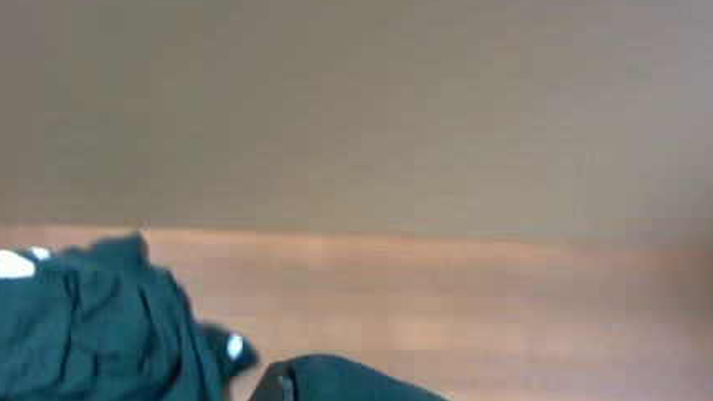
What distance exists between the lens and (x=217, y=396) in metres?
0.562

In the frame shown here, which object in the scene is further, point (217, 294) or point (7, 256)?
point (217, 294)

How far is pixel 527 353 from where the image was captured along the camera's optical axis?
0.678 meters

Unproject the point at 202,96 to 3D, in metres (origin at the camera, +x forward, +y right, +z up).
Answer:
(0.600, -0.177, 0.119)

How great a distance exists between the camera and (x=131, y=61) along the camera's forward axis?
1.846ft

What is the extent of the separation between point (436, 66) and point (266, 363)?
1.280 feet

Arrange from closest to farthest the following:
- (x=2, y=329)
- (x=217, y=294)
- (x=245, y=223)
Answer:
1. (x=2, y=329)
2. (x=217, y=294)
3. (x=245, y=223)

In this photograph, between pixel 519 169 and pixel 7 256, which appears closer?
pixel 7 256

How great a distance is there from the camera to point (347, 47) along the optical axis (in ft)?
1.861

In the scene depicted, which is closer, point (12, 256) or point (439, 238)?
point (12, 256)

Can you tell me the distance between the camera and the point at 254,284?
2.314ft

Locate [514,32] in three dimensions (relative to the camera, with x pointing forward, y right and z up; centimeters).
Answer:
(56.8, 16.1, 17.4)

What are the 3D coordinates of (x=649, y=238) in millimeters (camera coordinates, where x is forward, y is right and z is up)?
(825, 429, -56)

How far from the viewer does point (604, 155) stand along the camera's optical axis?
2.306ft

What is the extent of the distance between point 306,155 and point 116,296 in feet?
0.914

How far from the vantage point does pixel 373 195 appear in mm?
731

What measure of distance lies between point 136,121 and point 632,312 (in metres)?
0.686

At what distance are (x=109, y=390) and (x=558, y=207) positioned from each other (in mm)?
608

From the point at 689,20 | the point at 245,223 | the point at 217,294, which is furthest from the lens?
the point at 245,223

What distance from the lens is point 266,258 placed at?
740 mm

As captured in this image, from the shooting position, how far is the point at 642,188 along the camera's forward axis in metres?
0.749

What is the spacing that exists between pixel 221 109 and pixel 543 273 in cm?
49.6

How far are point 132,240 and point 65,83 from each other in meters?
0.236
